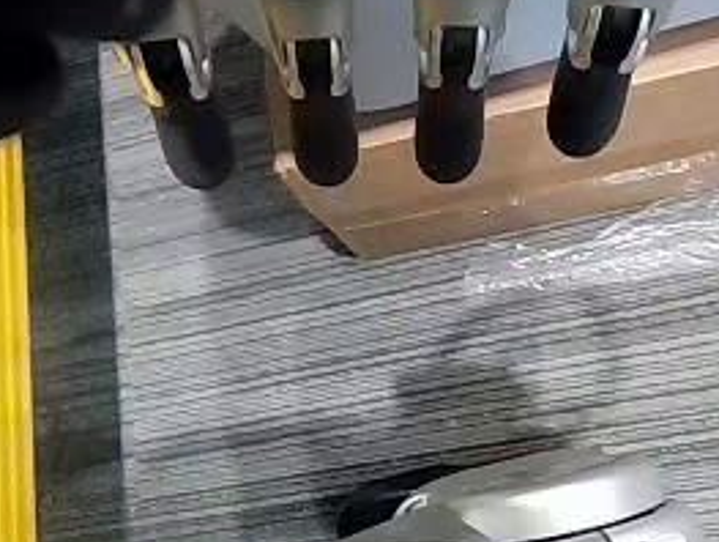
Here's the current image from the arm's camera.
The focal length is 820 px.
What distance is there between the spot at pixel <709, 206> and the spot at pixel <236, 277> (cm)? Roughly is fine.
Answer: around 33cm
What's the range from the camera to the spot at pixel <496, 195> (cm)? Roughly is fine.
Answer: around 49cm
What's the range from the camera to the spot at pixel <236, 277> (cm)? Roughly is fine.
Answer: around 62cm
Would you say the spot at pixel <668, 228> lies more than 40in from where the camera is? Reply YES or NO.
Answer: NO
